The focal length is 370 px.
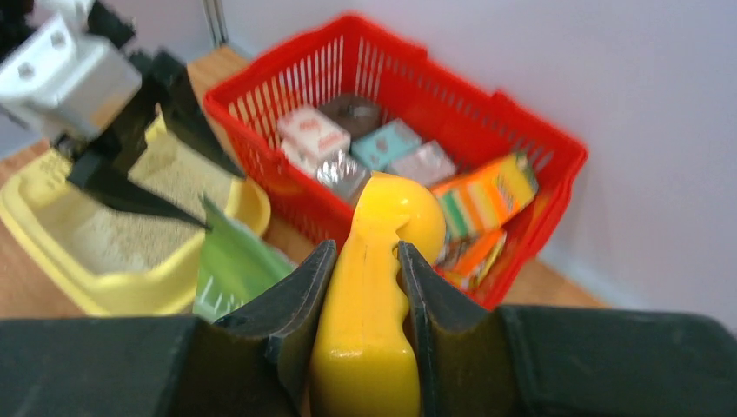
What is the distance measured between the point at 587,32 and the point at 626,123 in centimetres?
13.2

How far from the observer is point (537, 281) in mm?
667

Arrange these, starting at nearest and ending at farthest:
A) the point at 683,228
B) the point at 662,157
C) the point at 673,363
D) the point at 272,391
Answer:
1. the point at 673,363
2. the point at 272,391
3. the point at 662,157
4. the point at 683,228

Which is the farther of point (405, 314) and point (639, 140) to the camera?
point (639, 140)

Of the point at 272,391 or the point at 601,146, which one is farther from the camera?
the point at 601,146

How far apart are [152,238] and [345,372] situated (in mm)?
642

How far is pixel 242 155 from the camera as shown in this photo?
55.6cm

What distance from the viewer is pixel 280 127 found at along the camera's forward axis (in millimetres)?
610

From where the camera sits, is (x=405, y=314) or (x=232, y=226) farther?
(x=232, y=226)

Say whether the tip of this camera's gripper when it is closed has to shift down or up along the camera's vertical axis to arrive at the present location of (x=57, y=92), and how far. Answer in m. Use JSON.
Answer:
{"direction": "up", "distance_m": 0.069}

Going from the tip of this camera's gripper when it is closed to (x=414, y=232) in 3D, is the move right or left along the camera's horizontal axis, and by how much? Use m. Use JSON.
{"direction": "right", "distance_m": 0.031}

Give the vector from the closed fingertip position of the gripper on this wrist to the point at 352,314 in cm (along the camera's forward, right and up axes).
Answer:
(-5.8, 0.3, -0.9)

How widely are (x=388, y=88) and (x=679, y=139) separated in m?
0.43

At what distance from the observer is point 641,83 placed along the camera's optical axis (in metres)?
0.45

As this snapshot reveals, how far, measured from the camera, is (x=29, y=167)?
0.56 m

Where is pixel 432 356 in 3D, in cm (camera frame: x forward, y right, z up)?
(6.9, 1.3, -2.8)

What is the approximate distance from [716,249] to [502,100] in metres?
0.36

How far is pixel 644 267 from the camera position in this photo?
0.60 metres

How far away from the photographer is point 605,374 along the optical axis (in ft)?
0.10

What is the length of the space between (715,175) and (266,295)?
59.5 cm

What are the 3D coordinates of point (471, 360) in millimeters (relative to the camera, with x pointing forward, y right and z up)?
(48, 14, -20)

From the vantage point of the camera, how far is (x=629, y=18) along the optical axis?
42.0cm

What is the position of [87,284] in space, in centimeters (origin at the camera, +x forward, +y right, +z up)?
(42.9, -32.2, -9.1)

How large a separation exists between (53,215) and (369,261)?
67.1 centimetres

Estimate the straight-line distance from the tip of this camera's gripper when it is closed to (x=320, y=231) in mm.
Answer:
423

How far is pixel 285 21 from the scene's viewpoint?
0.78 meters

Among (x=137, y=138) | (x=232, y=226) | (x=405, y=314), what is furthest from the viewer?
(x=232, y=226)
